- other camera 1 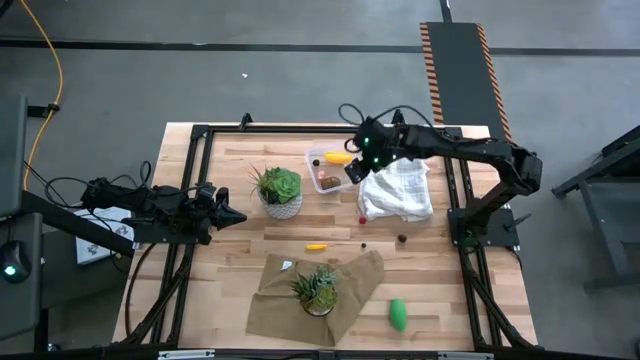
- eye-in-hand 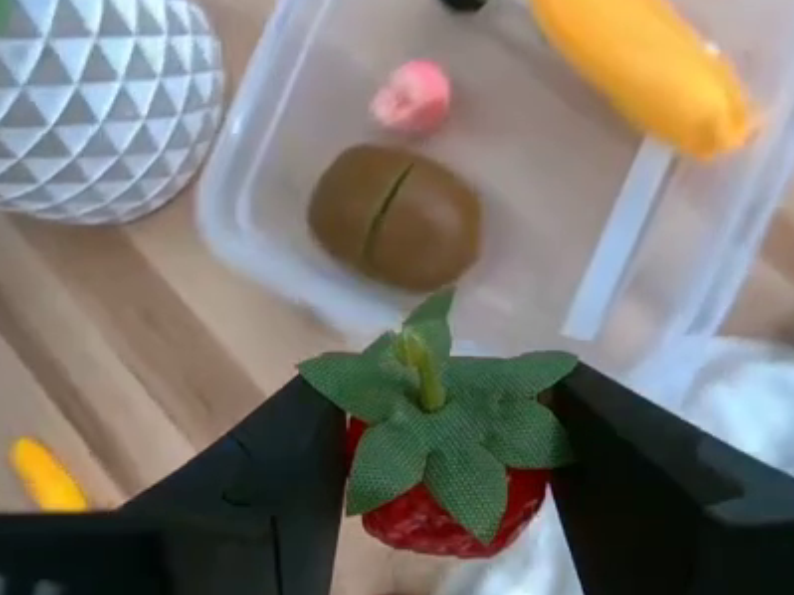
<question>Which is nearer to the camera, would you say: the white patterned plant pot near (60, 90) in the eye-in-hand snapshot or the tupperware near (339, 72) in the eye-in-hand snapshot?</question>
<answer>The white patterned plant pot.</answer>
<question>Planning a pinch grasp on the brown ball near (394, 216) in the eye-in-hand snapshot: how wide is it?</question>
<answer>About 0.063 metres.</answer>
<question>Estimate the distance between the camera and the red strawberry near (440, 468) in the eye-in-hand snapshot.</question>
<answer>About 0.085 metres.</answer>
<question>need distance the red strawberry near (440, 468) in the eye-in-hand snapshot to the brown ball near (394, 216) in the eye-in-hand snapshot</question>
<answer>About 0.149 metres.</answer>
